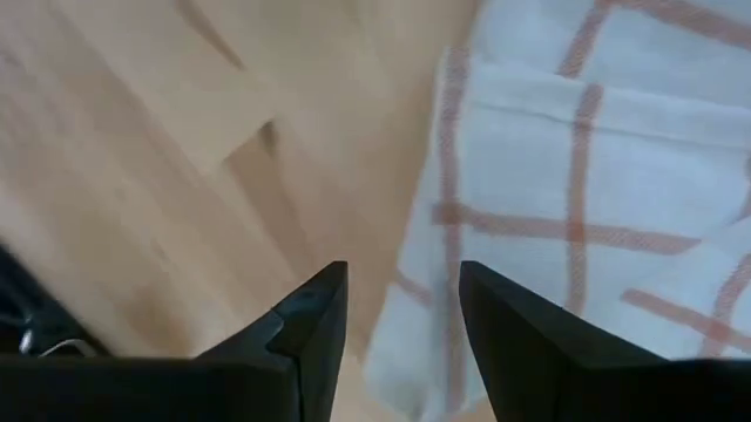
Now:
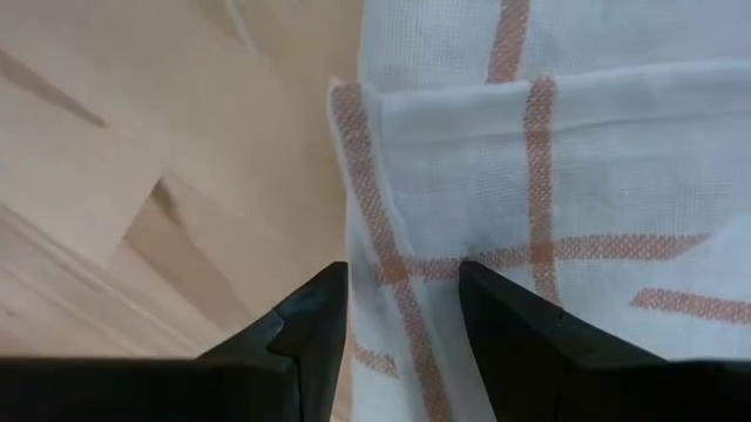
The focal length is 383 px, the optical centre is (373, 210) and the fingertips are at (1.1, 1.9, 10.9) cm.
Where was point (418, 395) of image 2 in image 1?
[441, 329]
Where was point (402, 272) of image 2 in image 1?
[455, 218]
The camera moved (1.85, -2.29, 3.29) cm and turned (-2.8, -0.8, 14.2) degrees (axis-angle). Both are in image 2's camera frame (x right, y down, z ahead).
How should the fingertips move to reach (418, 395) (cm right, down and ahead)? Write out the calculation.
Match in image 1: (441, 329)
Lens distortion: small
Without the rotation = (441, 329) rotated by (2.8, 0.8, -14.2) degrees = (470, 289)
Shift in y = 289 - 395 = -106 px
Pixels from centre = 289 - 210 = 79 px
Depth = (focal length * move down - pixels from centre * move ahead) / shift = (383 * (-2.29) - 79 * 3.29) / (-106) = (-877.07 - 259.91) / (-106) = -1136.98 / (-106) = 10.7 cm
Right of the camera = (x - centre x) * depth / focal length = (418 - 373) * 10.7 / 383 = 1.3 cm
Down from the camera = (y - centre y) * depth / focal length = (395 - 210) * 10.7 / 383 = 5.2 cm
From the fingertips = (right, down, depth) - fingertips = (1.3, 5.2, 10.7) - (1.1, 1.9, 10.9) = (0.2, 3.3, -0.2) cm
If I closed now, would that point be between the fingertips? no
